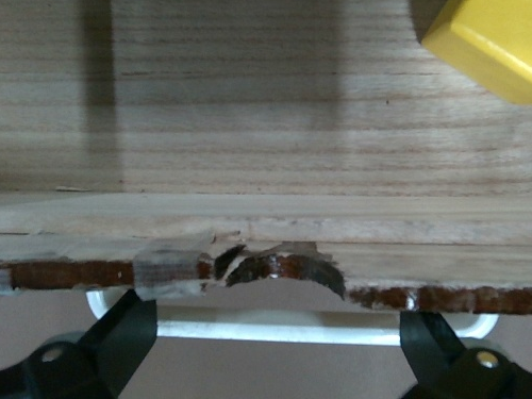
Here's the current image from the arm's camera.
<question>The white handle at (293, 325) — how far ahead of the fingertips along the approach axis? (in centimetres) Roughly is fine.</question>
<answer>1cm in the pointing direction.</answer>
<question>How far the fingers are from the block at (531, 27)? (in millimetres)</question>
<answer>About 137mm from the block at (531, 27).</answer>
